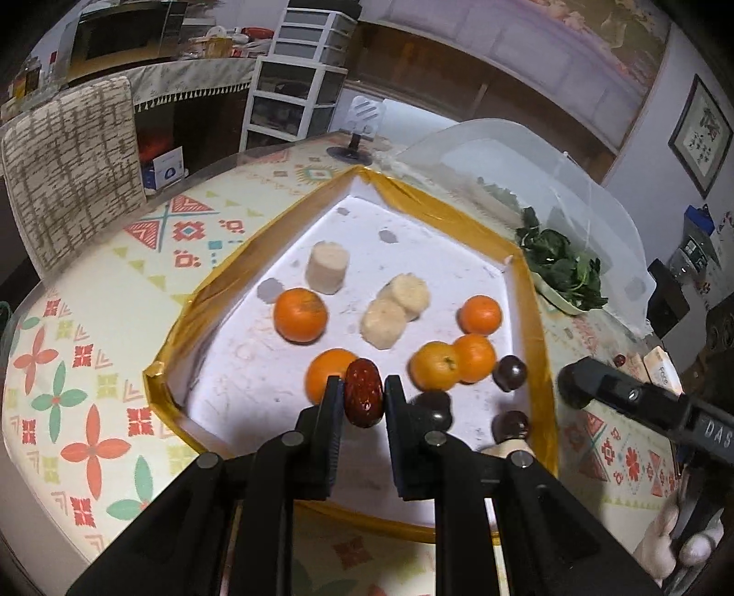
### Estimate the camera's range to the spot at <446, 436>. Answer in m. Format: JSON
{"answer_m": 0.079}

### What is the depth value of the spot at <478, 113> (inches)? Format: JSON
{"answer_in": 44.4}

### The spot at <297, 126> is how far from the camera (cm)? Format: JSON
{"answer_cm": 113.1}

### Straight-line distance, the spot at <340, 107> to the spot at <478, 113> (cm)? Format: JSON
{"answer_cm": 75.1}

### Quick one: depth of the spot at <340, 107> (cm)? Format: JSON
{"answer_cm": 125.6}

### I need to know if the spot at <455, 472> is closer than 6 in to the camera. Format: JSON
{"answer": true}

